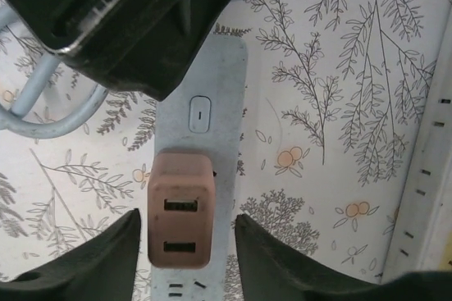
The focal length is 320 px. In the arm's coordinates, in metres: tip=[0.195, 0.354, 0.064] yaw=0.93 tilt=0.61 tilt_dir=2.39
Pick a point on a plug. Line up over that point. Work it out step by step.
Plug: at (181, 187)
Where the gripper would land: (187, 218)
Error right in the picture ≈ -0.004 m
Error up in the picture ≈ 0.020 m
Picture right, in the arm's axes = (cos(yaw), sin(yaw)) = (cos(0.93), sin(0.93)) = (0.598, 0.802)
Picture up, in the arm's axes = (-sin(yaw), cos(yaw)) = (-0.802, 0.598)
Move = error right × picture right + error up × picture up = -0.004 × (0.598, 0.802) + 0.020 × (-0.802, 0.598) = (-0.018, 0.009) m
Target = tip + move = (0.195, 0.354) + (-0.018, 0.009) = (0.177, 0.363) m
Distance to move = √((-0.018)² + 0.009²) = 0.02012 m
Lined up before moving (within 0.02 m)? 0.02012 ≥ 0.02, so no
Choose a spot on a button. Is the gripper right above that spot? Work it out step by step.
Button: at (201, 104)
Where the gripper would land: (187, 218)
Error right in the picture ≈ 0.009 m
Error up in the picture ≈ 0.050 m
Picture right, in the arm's axes = (cos(yaw), sin(yaw)) = (cos(0.93), sin(0.93)) = (0.598, 0.802)
Picture up, in the arm's axes = (-sin(yaw), cos(yaw)) = (-0.802, 0.598)
Move = error right × picture right + error up × picture up = 0.009 × (0.598, 0.802) + 0.050 × (-0.802, 0.598) = (-0.035, 0.037) m
Target = tip + move = (0.195, 0.354) + (-0.035, 0.037) = (0.160, 0.391) m
Distance to move = √((-0.035)² + 0.037²) = 0.051 m
Lined up (within 0.02 m)? 0.051 ≥ 0.02, so no
